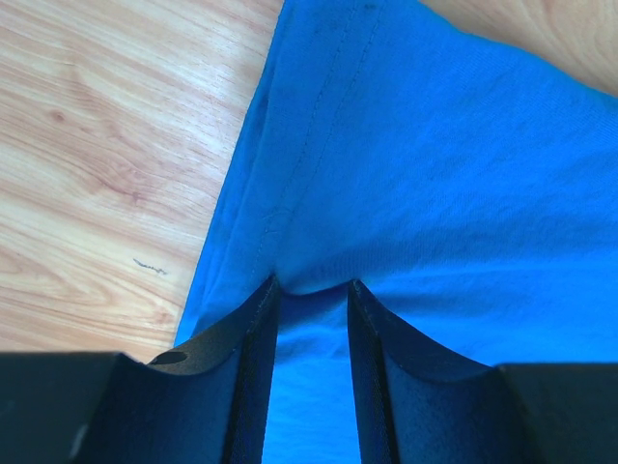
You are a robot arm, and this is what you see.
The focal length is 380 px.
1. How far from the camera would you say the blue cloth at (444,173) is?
~0.128 m
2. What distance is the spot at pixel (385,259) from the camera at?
~0.144 m
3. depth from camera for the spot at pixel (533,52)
~0.109 m
